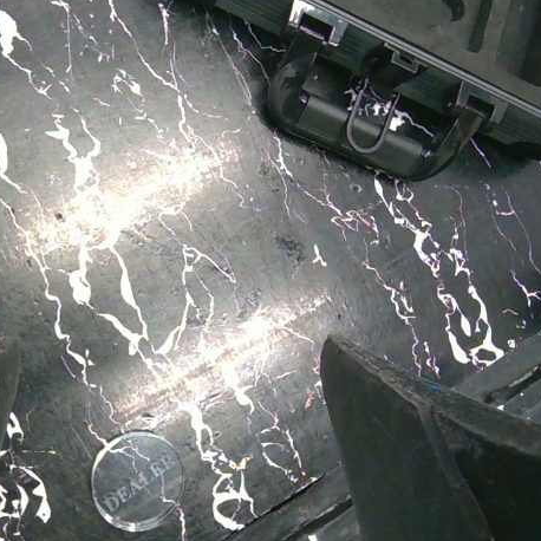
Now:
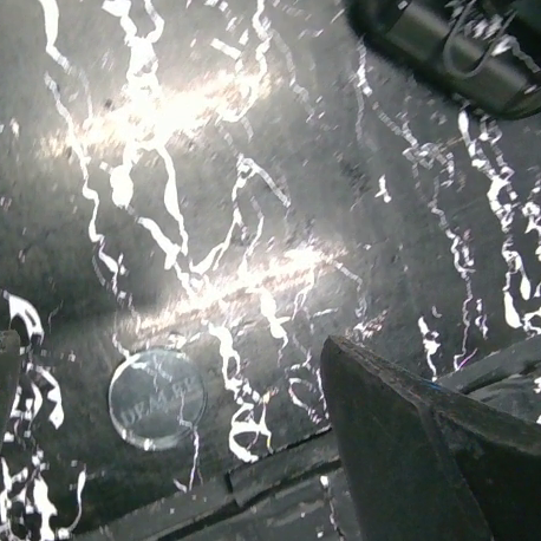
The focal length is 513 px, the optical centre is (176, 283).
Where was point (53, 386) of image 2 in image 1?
[37, 483]
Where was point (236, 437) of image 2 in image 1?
[220, 508]
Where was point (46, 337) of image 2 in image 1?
[26, 435]
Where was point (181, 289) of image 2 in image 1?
[147, 373]
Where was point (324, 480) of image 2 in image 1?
[312, 538]
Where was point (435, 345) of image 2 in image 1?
hidden
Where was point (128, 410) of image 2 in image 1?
[111, 496]
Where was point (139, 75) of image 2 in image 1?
[84, 188]
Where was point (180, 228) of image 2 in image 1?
[138, 317]
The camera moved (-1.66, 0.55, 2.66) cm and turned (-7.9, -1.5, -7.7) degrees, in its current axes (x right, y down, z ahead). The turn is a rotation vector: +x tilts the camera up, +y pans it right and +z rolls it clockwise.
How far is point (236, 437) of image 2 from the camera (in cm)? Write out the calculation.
Match in image 1: (220, 508)
Lens distortion: small
Without the rotation = (220, 508) rotated by (7.9, 1.5, 7.7) degrees = (207, 433)
Disparity in x = 207 - 236 = -29 px
Pixels from centre = 207 - 176 = 31 px
Depth = (focal length * move right - pixels from centre * move ahead) / disparity = (513 * (-1.66) - 31 * 2.66) / (-29) = (-851.58 - 82.46) / (-29) = -934.04 / (-29) = 32.2 cm
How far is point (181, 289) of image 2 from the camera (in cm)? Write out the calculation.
Match in image 1: (147, 373)
Lens distortion: small
Without the rotation = (147, 373) rotated by (7.9, 1.5, 7.7) degrees = (154, 298)
Disparity in x = 154 - 181 = -27 px
Pixels from centre = 154 - 176 = -22 px
Depth = (focal length * move right - pixels from centre * move ahead) / disparity = (513 * (-1.66) - (-22) * 2.66) / (-27) = (-851.58 - (-58.52)) / (-27) = -793.06 / (-27) = 29.4 cm
